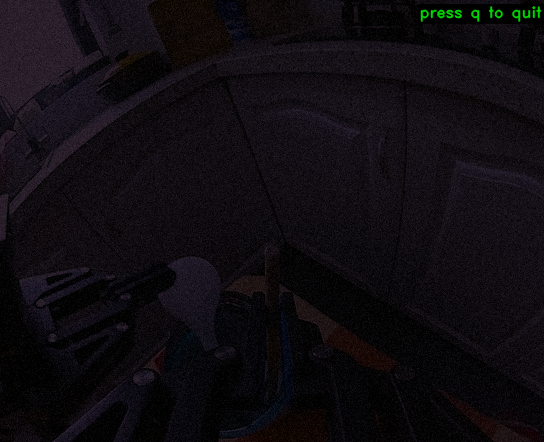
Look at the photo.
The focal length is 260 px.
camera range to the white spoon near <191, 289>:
8 inches
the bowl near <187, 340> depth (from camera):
9 inches
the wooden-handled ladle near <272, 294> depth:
4 inches
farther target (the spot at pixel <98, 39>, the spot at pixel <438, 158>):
the spot at pixel <98, 39>
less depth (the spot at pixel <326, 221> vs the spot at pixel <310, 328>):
the spot at pixel <310, 328>
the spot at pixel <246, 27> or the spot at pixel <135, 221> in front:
the spot at pixel <135, 221>
